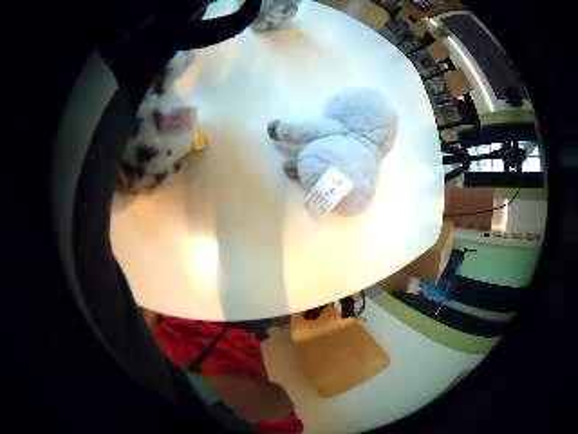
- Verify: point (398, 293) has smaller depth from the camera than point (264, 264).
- No
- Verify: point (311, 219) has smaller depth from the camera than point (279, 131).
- No
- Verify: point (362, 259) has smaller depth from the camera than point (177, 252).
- No
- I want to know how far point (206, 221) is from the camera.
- Around 5.1 inches
